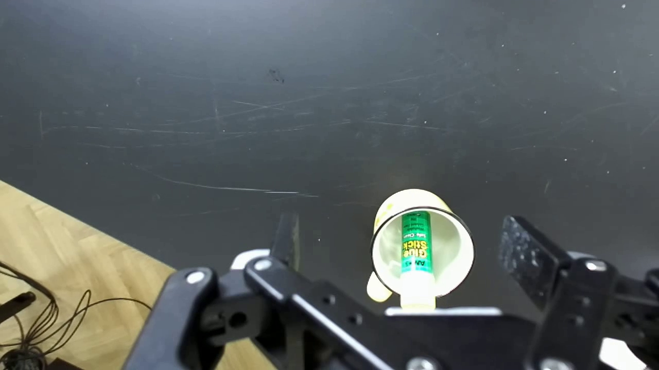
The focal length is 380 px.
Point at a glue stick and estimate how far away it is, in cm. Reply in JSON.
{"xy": [417, 278], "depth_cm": 34.3}
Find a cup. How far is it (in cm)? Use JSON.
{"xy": [451, 251], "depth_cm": 38.7}
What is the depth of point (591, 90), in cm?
37.9
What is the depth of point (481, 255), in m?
0.435
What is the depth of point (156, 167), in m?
0.451
